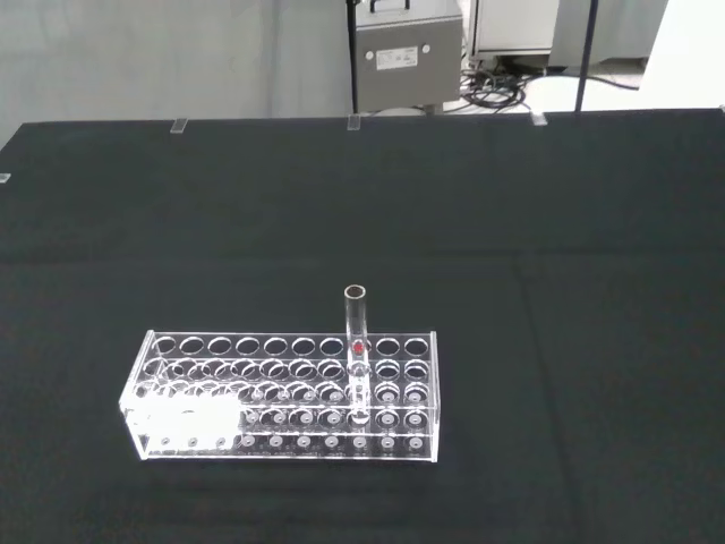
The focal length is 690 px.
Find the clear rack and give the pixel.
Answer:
[283,392]

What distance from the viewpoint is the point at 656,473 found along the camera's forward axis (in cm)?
56.9

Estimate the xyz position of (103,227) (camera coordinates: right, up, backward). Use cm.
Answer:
(-31.8, 5.6, -84.5)

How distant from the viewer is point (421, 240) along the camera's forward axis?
0.812m

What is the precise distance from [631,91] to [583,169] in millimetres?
1942

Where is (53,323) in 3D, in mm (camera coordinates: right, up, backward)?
(-321, -52, -718)

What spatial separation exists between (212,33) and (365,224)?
3.058 ft

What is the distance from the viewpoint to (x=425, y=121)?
1.034 metres

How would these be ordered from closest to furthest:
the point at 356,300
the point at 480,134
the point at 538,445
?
the point at 356,300
the point at 538,445
the point at 480,134

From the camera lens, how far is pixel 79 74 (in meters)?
1.462

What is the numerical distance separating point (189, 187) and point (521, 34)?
6.557 ft

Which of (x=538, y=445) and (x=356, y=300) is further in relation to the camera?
(x=538, y=445)

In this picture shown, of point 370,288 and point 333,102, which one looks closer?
point 370,288

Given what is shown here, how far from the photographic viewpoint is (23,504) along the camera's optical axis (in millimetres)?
558

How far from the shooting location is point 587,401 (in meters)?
0.625

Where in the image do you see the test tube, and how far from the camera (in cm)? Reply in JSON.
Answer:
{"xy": [355, 340], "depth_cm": 54.1}

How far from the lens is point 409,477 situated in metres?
0.567

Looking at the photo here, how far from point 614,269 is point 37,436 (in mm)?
599

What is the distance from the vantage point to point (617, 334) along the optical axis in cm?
68.8
